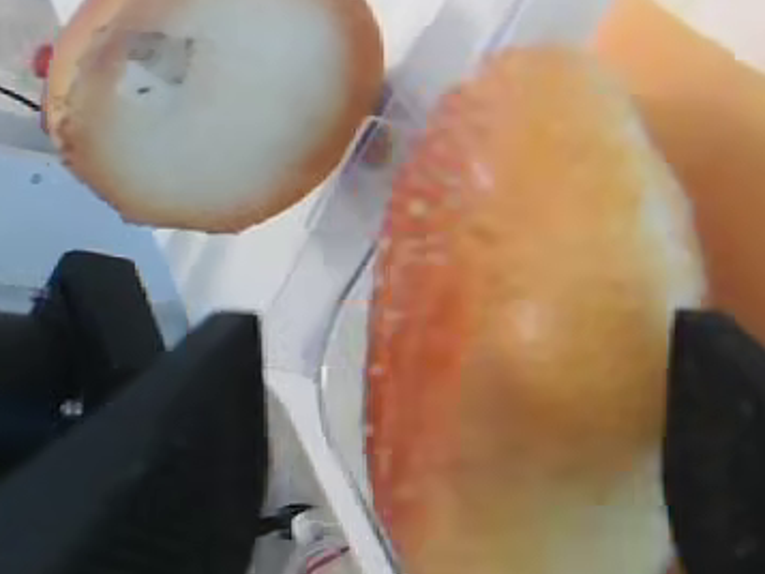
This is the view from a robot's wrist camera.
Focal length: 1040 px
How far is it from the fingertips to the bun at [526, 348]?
approximately 0.8 cm

